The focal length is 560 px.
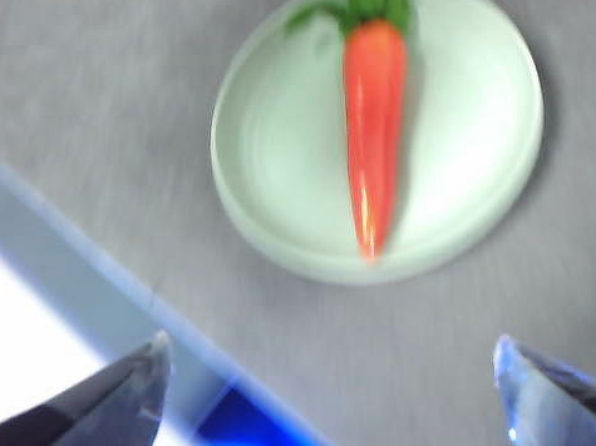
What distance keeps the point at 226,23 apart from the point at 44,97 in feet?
0.500

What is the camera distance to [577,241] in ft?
0.988

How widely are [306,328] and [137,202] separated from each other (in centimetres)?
15.2

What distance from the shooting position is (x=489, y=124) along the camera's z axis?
0.332 meters

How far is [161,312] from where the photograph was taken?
367 millimetres

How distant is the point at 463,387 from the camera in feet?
0.975

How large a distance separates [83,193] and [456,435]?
29.5 centimetres

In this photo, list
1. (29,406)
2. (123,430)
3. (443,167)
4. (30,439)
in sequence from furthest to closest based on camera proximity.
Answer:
(29,406)
(443,167)
(123,430)
(30,439)

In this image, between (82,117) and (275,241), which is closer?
(275,241)

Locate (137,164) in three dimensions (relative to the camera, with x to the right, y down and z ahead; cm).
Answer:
(-11.2, -4.1, 40.7)

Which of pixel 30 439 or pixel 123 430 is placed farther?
pixel 123 430

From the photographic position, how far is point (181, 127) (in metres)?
0.406

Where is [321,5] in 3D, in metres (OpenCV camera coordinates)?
(0.016, -0.142, 0.375)

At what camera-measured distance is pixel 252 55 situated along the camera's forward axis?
381mm

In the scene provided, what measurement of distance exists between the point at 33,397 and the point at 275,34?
0.931 ft

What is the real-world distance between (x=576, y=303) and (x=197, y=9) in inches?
13.10

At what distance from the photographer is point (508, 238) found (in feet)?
1.030

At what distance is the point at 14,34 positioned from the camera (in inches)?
19.03

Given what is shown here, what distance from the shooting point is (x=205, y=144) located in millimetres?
396

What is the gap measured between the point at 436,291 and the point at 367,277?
41 mm

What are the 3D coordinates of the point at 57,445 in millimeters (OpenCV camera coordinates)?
(-36, 33, 87)

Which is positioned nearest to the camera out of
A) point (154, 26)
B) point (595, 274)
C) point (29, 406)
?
point (595, 274)

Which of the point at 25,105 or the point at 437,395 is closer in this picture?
the point at 437,395
